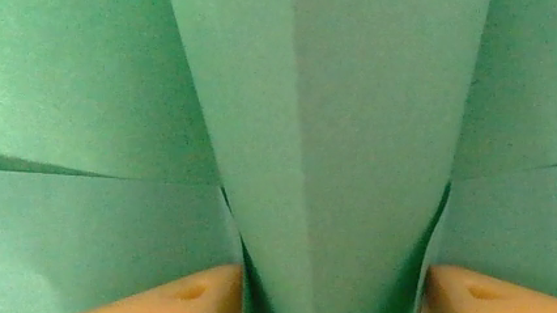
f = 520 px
Prompt: What two moves in the plane normal to the approach direction would put the TCP in line with the green paper seen at [51, 64]?
A. right: 3.9 cm, down: 4.6 cm B. left: 3.9 cm, up: 4.6 cm C. left: 3.9 cm, down: 4.6 cm D. right: 3.9 cm, up: 4.6 cm
Response: B

